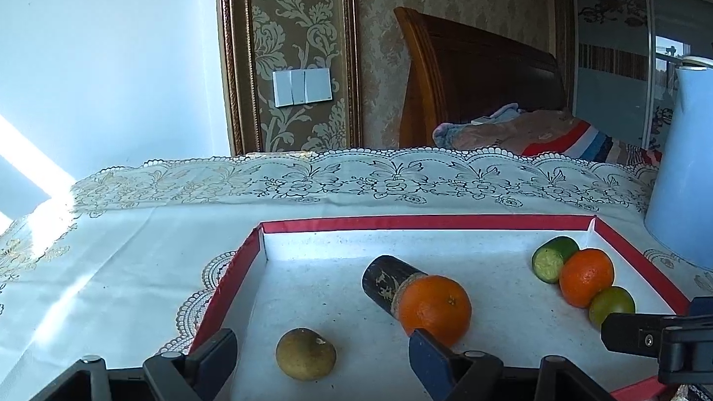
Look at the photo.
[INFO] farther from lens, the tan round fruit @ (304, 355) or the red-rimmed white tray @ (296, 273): the red-rimmed white tray
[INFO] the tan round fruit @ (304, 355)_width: 1.2 inches
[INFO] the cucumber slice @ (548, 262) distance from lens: 9.6 inches
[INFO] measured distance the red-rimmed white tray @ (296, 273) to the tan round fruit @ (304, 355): 4.5 inches
